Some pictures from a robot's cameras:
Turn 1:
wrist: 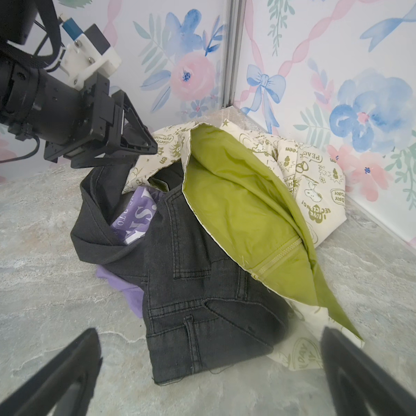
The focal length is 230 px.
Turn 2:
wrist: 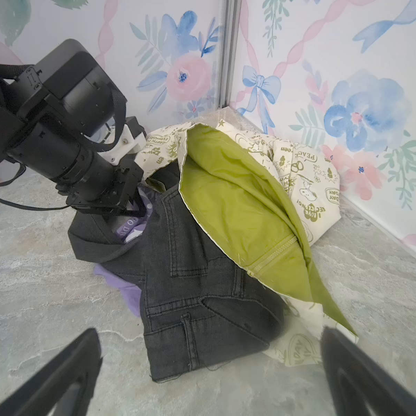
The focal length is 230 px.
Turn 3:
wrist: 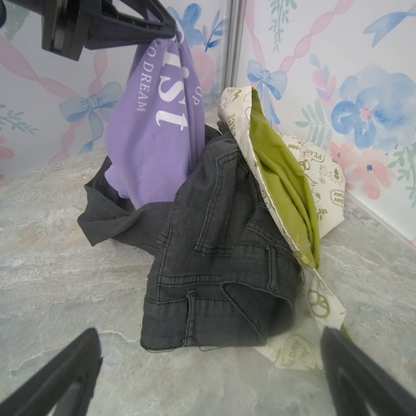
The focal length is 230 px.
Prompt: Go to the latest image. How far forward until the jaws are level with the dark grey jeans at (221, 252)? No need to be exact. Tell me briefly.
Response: Looks like 166mm.

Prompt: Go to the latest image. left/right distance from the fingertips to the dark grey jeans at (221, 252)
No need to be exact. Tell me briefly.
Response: Best guess: 14mm to the right.

